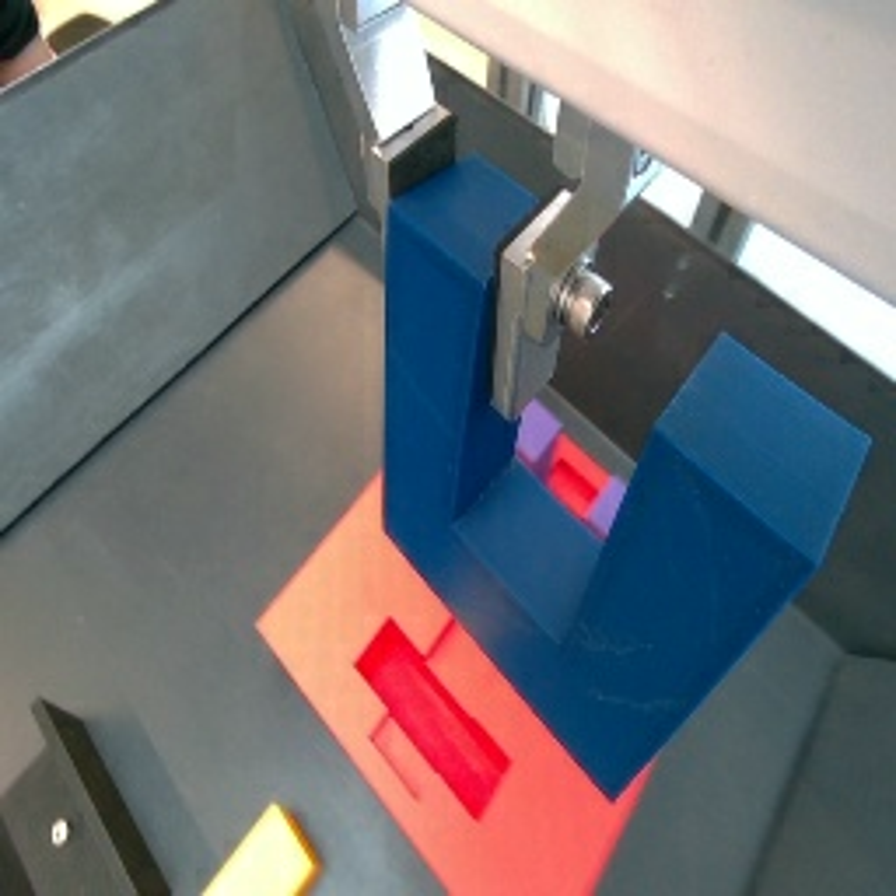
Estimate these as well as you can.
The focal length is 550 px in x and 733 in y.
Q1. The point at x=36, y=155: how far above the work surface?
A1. 4.8 inches

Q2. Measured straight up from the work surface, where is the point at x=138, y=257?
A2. 2.4 inches

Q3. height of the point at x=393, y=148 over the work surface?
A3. 12.9 inches

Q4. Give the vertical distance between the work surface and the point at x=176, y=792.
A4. 0.0 inches

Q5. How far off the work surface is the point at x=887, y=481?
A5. 4.6 inches

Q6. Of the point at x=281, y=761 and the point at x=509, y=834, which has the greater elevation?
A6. the point at x=509, y=834

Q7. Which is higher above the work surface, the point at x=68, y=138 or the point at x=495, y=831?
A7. the point at x=68, y=138

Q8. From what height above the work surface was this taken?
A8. 16.1 inches

